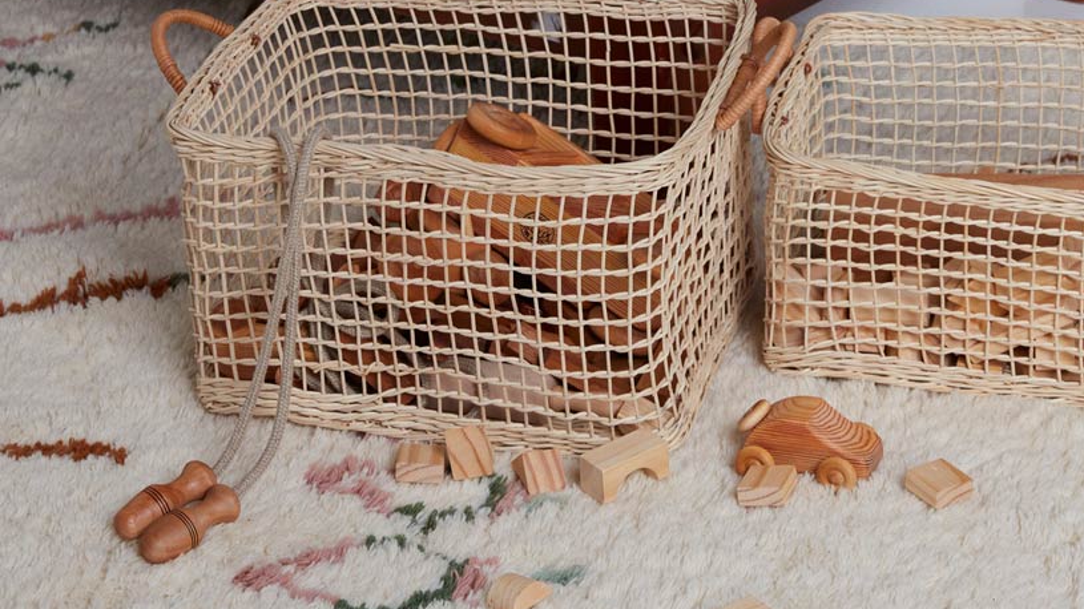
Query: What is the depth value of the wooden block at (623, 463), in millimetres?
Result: 2039
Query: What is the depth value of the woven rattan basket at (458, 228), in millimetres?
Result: 2131
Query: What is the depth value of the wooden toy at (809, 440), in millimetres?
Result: 2044
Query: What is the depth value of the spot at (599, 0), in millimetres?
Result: 2283
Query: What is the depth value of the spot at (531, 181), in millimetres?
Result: 2021
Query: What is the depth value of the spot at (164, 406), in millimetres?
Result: 2165
